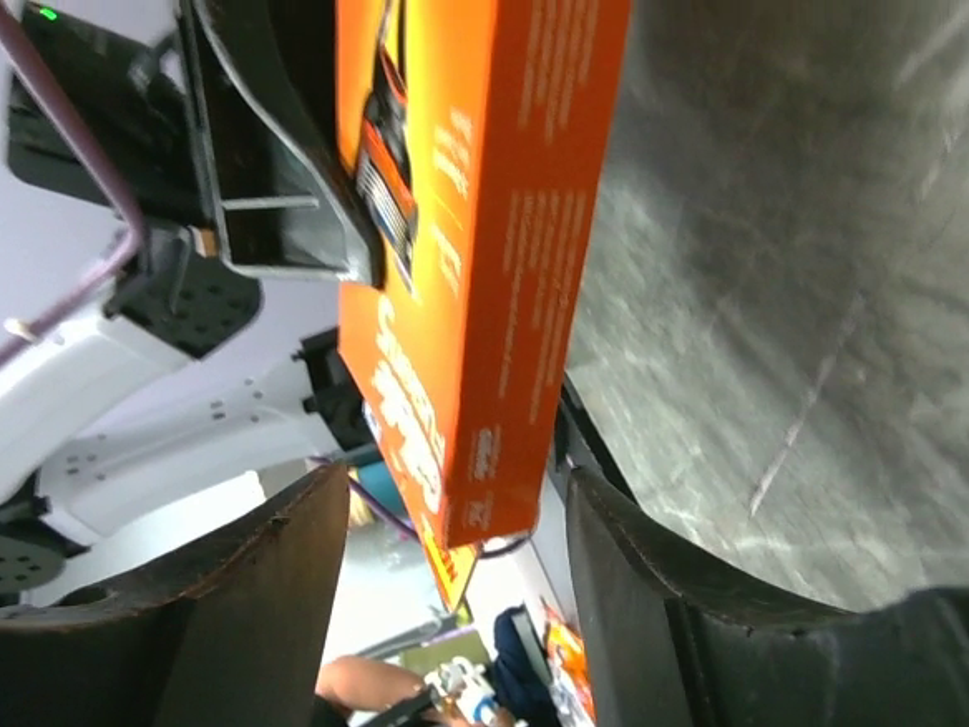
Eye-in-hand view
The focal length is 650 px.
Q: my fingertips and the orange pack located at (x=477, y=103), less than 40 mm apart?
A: No
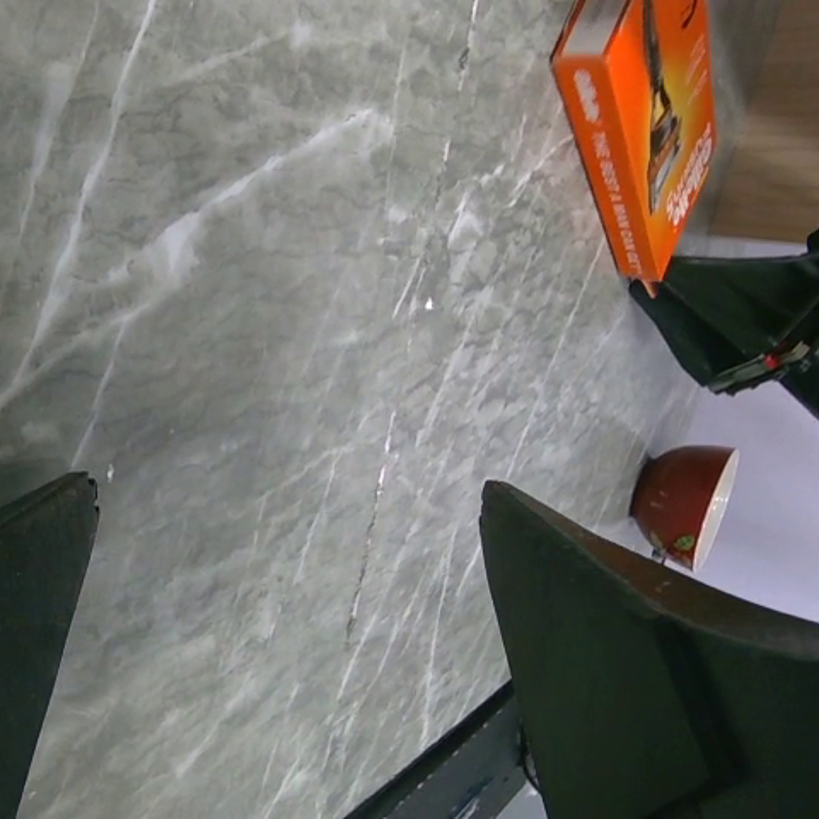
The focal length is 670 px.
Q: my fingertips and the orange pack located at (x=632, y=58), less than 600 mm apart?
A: Yes
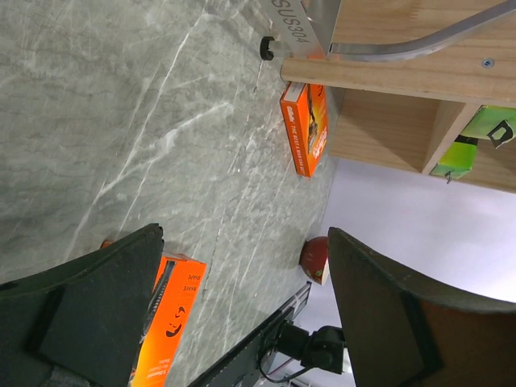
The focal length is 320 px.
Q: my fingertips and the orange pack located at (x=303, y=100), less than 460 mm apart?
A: Yes
